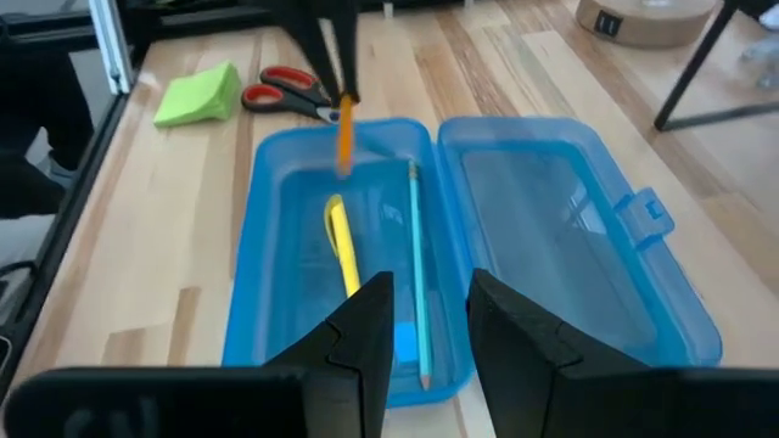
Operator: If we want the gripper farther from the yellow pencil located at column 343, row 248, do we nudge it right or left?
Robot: right
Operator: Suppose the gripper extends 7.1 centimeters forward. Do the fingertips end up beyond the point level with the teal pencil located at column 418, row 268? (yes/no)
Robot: no
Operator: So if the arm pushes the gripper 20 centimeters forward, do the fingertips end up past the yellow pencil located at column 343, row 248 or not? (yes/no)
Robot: yes
